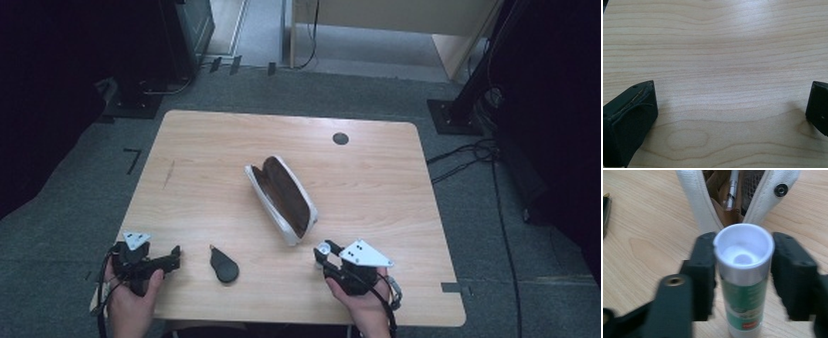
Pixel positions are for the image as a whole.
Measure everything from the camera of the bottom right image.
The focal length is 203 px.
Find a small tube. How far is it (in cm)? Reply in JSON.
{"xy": [744, 282], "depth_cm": 8.3}
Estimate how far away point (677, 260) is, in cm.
20.3
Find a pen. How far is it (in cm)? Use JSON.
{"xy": [732, 185], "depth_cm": 27.1}
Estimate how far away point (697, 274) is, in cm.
7.3
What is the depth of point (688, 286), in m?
0.067
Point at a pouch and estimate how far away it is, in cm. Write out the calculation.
Location: (691, 184)
Edge pixels: (679, 179), (795, 179)
Apparent size = 795 - 679 = 116 px
Actual size ≈ 8.4 cm
Depth = focal length · actual size / apparent size = 203 · 8.4 / 116 = 14.7 cm
